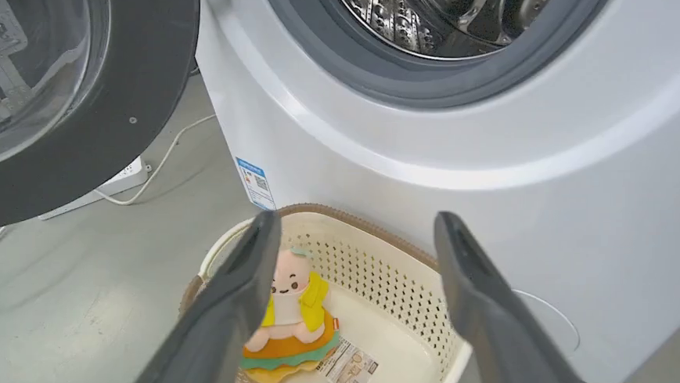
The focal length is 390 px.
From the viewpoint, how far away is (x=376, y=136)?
423mm

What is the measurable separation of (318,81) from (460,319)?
38.6 centimetres

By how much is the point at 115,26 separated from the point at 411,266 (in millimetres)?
405

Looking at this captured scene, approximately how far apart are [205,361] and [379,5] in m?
0.700

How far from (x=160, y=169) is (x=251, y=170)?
0.381m

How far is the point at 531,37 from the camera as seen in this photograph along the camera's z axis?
26.7 centimetres

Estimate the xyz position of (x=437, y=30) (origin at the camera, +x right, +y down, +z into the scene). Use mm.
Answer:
(169, -283, 673)

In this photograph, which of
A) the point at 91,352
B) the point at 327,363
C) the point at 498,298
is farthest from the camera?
the point at 91,352

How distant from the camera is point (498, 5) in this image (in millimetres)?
617

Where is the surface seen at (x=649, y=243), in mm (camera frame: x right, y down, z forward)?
(233, 39, 278)

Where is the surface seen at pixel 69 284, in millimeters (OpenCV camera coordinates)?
(-480, 165, 668)

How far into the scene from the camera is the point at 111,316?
0.610 m

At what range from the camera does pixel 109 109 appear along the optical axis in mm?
419

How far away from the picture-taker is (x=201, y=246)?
69.5 cm

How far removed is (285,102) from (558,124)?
30.4 cm

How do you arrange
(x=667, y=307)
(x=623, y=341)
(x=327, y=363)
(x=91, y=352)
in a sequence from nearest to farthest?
(x=667, y=307)
(x=623, y=341)
(x=327, y=363)
(x=91, y=352)

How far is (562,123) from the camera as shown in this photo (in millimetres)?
287

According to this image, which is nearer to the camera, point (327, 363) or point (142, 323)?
point (327, 363)

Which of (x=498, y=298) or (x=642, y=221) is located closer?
(x=498, y=298)

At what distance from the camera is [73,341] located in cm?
58.2

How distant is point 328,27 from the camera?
41.3 cm

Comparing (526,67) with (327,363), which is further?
(327,363)

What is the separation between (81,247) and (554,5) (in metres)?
0.835
